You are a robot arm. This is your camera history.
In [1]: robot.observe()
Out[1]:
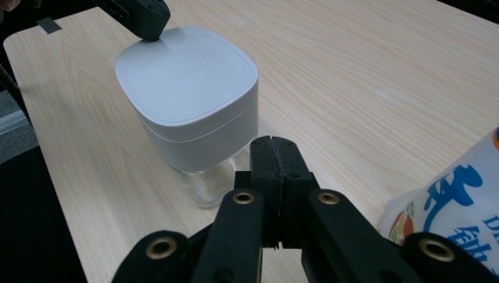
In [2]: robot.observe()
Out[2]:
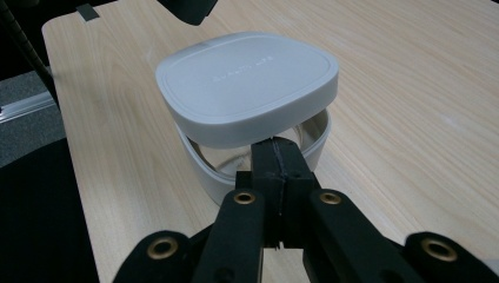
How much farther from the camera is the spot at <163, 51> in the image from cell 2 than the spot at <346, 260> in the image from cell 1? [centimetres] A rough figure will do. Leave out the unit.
27
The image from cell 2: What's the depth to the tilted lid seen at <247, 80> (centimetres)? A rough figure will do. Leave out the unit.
11
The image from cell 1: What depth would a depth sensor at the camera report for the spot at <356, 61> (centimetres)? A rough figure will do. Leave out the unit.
33
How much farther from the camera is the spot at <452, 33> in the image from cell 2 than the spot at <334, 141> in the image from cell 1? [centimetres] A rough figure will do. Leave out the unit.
8
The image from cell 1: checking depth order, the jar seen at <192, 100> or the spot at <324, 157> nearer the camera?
jar seen at <192, 100>
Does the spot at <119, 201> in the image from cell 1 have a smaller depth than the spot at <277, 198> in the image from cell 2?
no
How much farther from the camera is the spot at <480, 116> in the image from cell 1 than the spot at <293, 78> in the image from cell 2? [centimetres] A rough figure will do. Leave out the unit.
17
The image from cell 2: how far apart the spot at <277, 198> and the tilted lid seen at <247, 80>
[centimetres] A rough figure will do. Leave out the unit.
5
